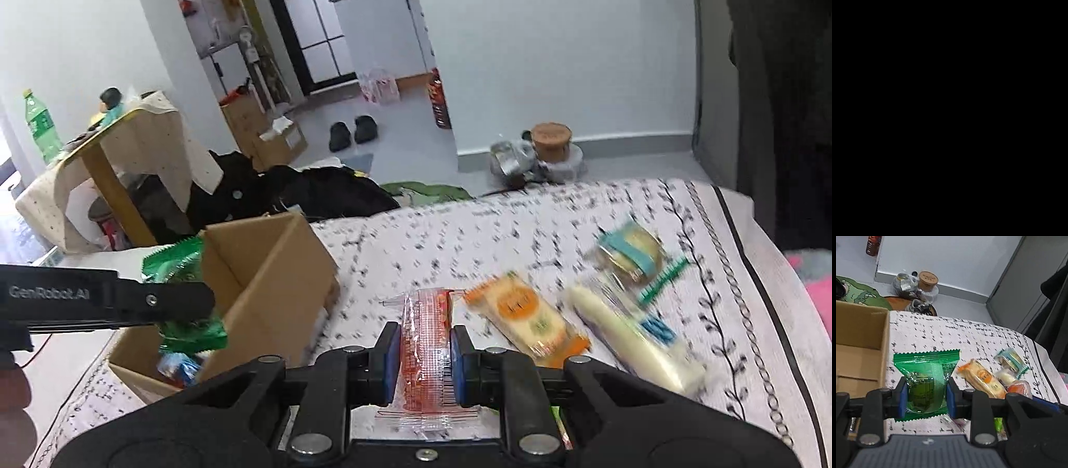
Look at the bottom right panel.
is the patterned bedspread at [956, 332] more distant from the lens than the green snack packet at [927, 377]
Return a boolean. true
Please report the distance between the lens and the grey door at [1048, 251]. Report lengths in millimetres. about 1002 millimetres
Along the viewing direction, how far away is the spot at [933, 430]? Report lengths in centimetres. about 29.5 centimetres
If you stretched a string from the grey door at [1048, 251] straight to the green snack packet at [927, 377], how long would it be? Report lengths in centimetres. about 124.4 centimetres
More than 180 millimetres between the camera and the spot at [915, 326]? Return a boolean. true
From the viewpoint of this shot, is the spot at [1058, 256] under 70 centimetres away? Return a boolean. false
